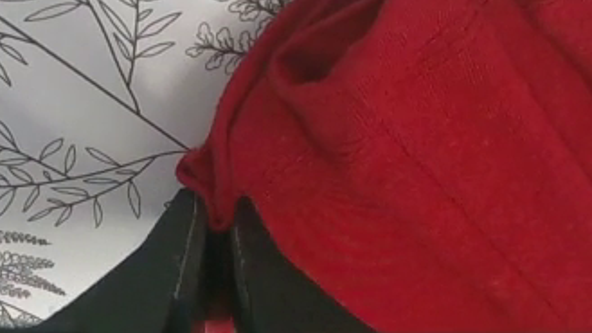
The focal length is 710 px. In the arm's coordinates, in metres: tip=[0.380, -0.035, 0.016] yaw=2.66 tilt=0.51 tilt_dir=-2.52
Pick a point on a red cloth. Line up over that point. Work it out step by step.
Red cloth: at (524, 119)
Spot straight below the gripper: (213, 210)
Offset right in the picture ≈ 0.065 m
Offset up in the picture ≈ 0.019 m
Picture right, in the arm's axes = (cos(yaw), sin(yaw)) = (cos(2.66), sin(2.66)) = (-0.886, 0.463)
Picture up, in the arm's axes = (-sin(yaw), cos(yaw)) = (-0.463, -0.886)
Move = offset right × picture right + offset up × picture up = 0.065 × (-0.886, 0.463) + 0.019 × (-0.463, -0.886) = (-0.066, 0.013) m
New position = tip + move = (0.380, -0.035) + (-0.066, 0.013) = (0.314, -0.022) m
Length of the move = √((-0.066)² + 0.013²) = 0.067 m
Lined up to begin with (within 0.02 m)? 0.067 ≥ 0.02, so no
